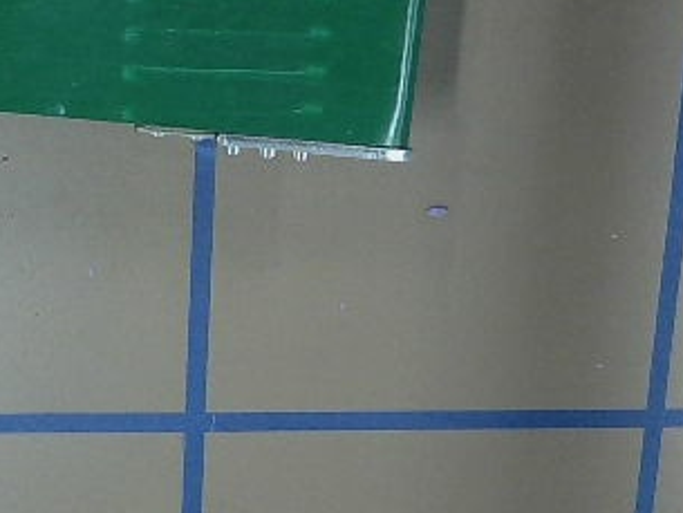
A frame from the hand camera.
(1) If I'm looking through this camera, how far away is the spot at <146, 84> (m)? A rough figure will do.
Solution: I'd estimate 0.40 metres.
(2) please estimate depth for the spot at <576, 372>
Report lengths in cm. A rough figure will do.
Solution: 55 centimetres.
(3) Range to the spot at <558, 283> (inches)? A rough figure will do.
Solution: Depth: 21 inches.
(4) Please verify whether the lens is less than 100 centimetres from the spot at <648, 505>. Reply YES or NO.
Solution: YES
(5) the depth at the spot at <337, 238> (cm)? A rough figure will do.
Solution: I'd estimate 51 centimetres.
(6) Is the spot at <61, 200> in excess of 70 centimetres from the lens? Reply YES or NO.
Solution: NO
